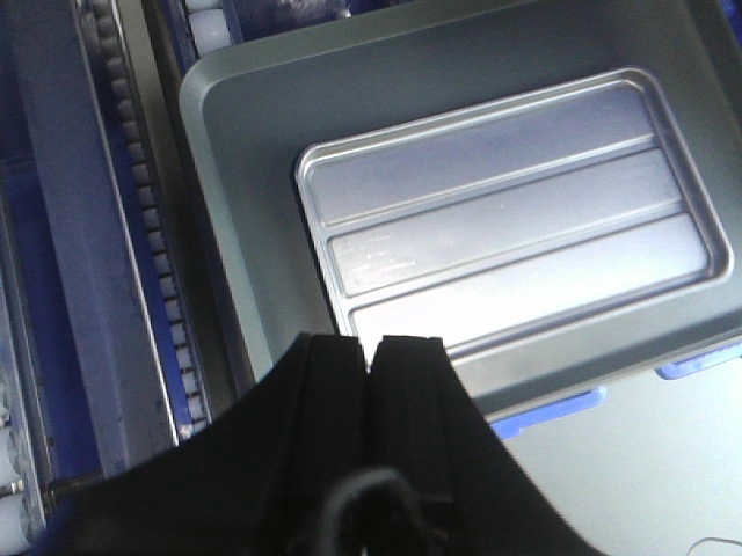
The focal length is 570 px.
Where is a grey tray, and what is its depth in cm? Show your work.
Pixel: (480, 226)
Edges: (323, 270), (695, 171)
Apparent size = sqrt((695 - 323)**2 + (270 - 171)**2) = 385 px
Physical size ~ 23.2 cm
Distance = focal length * physical size / apparent size = 570 * 23.2 / 385 = 34.3 cm
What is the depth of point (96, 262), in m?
0.286
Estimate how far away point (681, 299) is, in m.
0.340
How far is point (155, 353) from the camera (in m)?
0.285
